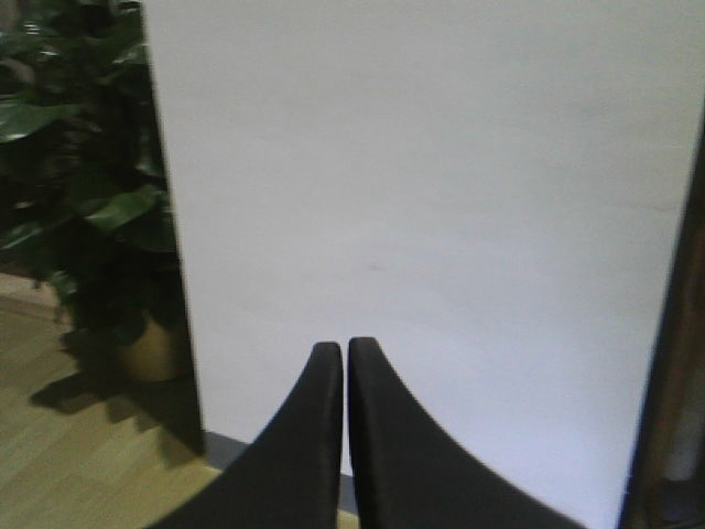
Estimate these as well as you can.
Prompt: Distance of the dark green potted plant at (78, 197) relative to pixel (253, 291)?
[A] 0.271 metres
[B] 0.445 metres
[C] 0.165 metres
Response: B

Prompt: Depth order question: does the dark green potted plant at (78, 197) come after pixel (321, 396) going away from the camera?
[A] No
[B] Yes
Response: B

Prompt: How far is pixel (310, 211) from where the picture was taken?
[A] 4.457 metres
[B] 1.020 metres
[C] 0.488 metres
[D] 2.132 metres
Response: B

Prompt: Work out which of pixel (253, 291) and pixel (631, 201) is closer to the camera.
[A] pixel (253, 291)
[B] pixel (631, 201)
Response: B

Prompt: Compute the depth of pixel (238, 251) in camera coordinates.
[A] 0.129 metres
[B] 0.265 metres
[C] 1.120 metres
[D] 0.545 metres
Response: C

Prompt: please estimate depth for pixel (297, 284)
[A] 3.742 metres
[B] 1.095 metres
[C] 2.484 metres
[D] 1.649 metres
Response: B

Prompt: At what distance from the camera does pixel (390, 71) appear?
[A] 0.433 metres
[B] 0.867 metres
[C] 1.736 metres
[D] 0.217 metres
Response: B

